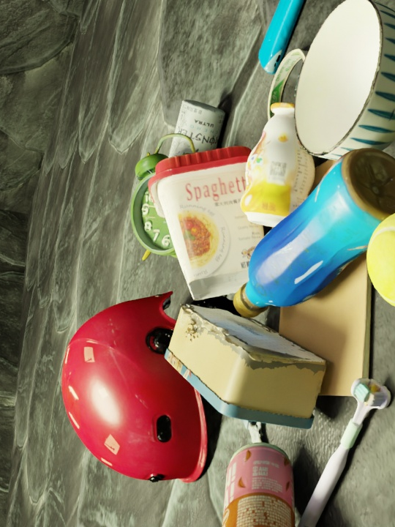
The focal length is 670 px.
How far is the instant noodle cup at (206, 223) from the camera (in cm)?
67.3
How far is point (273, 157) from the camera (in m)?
0.574
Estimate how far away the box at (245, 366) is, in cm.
58.1
